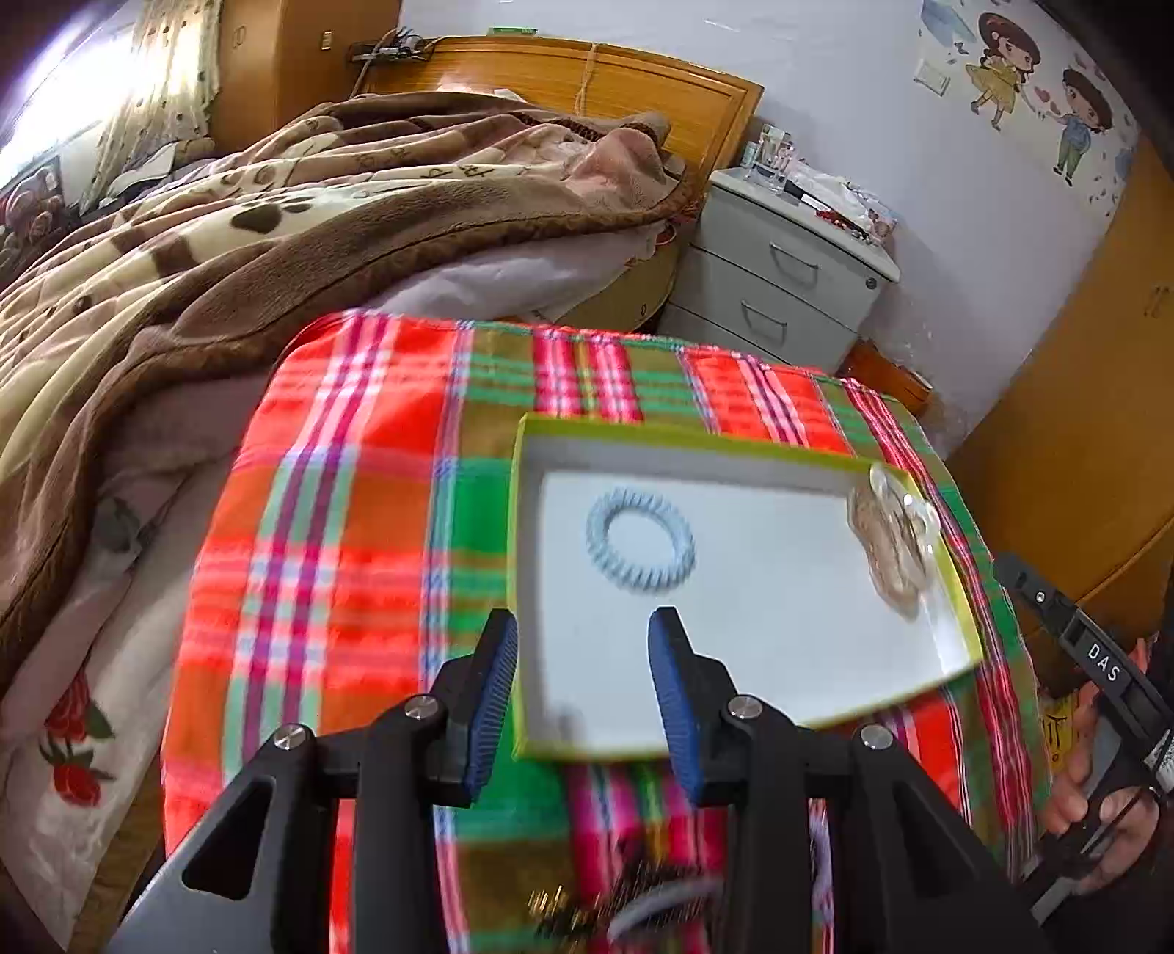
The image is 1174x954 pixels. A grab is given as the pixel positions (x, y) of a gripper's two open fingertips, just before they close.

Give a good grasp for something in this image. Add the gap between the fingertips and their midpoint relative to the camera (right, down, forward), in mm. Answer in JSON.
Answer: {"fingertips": [[532, 794], [572, 718]], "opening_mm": 33, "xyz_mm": [-10, 92, 146]}

